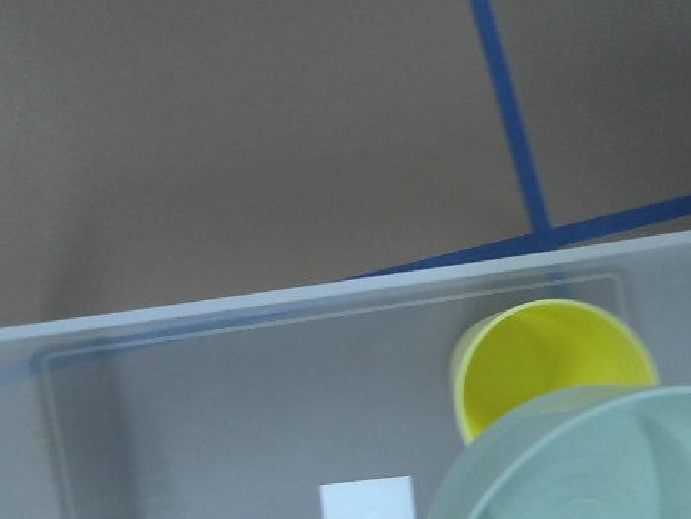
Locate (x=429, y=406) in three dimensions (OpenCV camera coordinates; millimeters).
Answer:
(39, 69, 306)

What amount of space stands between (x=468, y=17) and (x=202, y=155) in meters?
0.143

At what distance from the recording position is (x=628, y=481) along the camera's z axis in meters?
0.195

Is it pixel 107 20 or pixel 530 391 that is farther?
pixel 107 20

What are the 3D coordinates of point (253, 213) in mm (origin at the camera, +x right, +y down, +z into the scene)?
(-44, -22, 321)

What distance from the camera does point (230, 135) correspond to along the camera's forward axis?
1.060 ft

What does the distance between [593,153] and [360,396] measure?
0.160 metres

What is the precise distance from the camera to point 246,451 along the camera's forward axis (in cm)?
30.9

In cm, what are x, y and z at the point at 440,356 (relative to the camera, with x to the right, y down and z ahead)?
(4.4, 4.5, 30.7)

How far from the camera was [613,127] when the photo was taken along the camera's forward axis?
0.316 m

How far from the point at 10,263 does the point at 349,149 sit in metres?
0.169

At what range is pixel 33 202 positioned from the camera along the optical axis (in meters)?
0.324

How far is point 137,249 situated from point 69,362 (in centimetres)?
6.1

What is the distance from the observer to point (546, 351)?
302 mm

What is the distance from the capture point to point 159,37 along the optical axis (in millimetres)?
326

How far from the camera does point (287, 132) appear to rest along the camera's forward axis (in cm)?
32.2

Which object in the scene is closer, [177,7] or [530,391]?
[530,391]

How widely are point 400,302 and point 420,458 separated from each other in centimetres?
7.4

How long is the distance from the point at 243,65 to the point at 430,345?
0.160 metres

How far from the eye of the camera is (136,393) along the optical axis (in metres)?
0.312
